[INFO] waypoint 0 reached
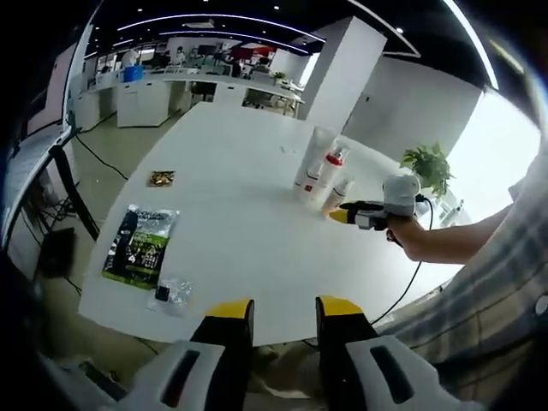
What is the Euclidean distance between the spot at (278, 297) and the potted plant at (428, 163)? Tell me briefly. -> About 43 in.
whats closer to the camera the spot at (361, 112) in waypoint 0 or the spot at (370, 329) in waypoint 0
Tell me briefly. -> It's the spot at (370, 329) in waypoint 0.
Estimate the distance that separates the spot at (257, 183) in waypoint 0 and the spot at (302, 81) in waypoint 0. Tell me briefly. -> The distance is about 212 in.
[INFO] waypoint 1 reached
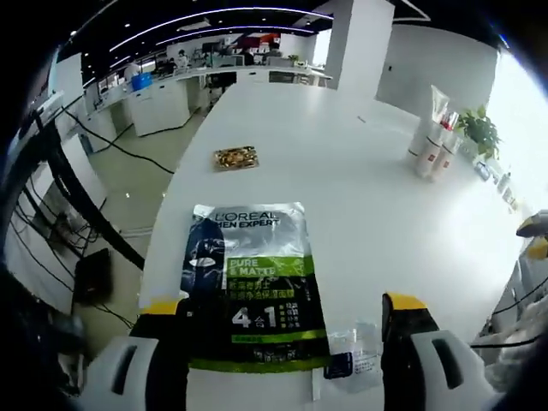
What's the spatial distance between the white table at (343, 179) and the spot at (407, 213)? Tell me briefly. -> 4 in or so.
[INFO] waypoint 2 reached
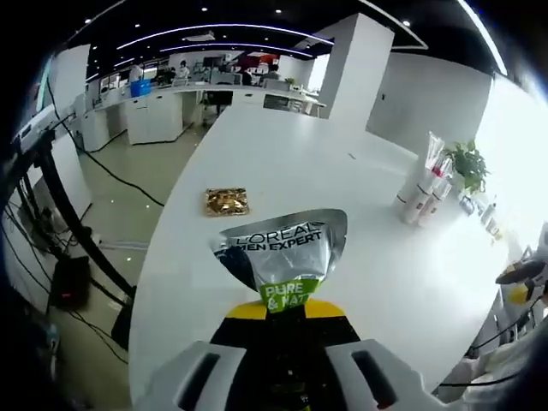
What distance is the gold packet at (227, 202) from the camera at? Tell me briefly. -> Estimated at 10 in.
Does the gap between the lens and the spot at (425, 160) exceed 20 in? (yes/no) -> no
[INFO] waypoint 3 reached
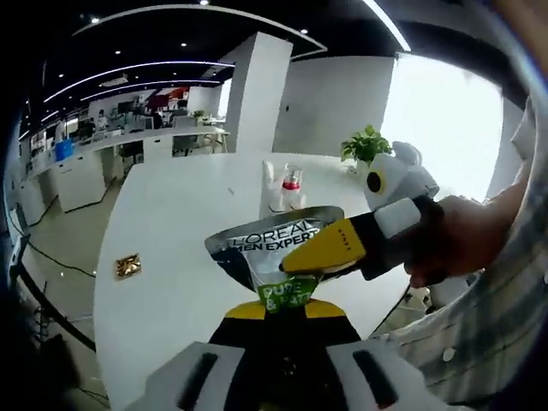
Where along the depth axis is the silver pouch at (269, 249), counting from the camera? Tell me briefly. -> Around 5 in.
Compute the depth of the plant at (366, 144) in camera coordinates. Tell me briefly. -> The plant at (366, 144) sits about 38 in away.
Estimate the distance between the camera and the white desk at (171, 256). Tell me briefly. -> Somewhere near 12 in.
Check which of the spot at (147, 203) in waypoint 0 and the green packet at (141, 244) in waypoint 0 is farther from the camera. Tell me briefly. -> The spot at (147, 203) in waypoint 0 lies farther out.
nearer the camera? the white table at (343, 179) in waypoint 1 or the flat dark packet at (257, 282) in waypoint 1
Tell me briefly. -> That would be the flat dark packet.
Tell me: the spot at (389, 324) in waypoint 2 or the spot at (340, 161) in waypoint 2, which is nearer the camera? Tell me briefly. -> It's the spot at (389, 324) in waypoint 2.
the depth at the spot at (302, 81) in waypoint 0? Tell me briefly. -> It's about 164 in away.
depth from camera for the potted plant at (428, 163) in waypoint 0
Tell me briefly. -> Its depth is about 30 in.
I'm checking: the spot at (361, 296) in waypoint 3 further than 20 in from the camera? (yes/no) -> no
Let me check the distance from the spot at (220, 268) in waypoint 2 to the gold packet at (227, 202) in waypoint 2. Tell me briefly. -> I'd say 4 in.
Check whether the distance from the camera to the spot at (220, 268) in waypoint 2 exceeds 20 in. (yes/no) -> no
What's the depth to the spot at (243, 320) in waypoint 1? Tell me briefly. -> 5 in.
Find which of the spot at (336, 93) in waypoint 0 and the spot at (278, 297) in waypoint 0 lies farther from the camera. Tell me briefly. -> The more distant is the spot at (336, 93) in waypoint 0.
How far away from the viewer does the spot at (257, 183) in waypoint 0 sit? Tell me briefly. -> Roughly 17 in.
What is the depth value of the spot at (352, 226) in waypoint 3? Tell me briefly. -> Around 4 in.
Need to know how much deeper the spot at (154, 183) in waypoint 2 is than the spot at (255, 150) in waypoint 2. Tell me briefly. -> Something like 36 in.
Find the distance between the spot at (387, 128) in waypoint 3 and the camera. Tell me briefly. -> The depth is 79 in.
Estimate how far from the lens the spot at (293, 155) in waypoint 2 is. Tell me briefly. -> Somewhere near 16 in.
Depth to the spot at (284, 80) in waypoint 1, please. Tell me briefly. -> Somewhere near 87 in.
